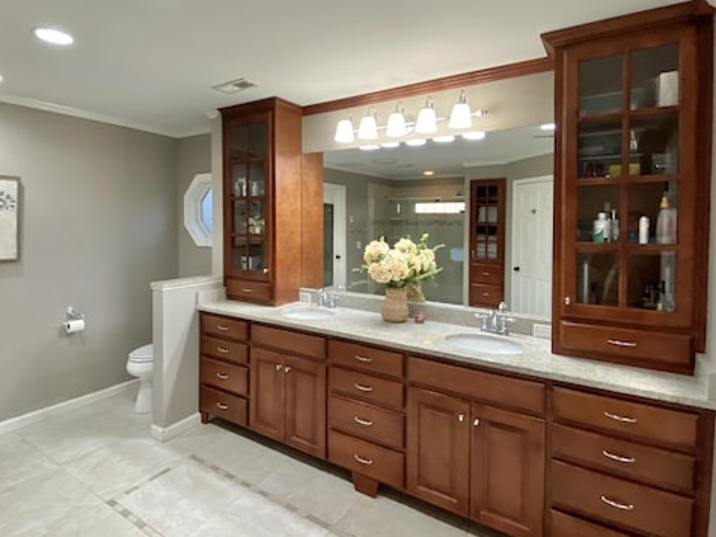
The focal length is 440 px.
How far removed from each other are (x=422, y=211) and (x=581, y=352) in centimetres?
126

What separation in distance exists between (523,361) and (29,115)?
3.71 m

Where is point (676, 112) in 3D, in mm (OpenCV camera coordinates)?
(1297, -637, 1888)

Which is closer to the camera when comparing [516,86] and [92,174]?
[516,86]

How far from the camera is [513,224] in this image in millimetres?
2593

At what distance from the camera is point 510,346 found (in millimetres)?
2399

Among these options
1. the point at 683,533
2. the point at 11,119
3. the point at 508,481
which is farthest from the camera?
the point at 11,119

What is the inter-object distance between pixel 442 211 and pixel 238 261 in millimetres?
1627

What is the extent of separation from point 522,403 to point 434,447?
0.52m

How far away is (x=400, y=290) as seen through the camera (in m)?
2.81

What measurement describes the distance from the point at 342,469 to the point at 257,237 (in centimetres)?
174

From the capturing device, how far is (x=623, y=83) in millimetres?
2005

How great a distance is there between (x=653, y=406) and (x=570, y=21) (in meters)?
1.62

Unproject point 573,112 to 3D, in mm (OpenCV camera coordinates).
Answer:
(978, -710, 2080)

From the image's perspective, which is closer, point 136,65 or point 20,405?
point 136,65

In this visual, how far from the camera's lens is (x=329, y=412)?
2602mm

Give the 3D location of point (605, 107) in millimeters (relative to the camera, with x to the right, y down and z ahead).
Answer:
(1107, -721, 2060)

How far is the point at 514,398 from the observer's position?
6.59 ft

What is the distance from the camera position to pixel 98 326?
3.65 metres

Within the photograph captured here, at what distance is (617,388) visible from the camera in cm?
178

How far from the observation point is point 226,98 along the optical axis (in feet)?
10.1

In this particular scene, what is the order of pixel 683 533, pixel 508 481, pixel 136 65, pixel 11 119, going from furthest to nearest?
pixel 11 119
pixel 136 65
pixel 508 481
pixel 683 533

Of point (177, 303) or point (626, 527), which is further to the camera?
point (177, 303)
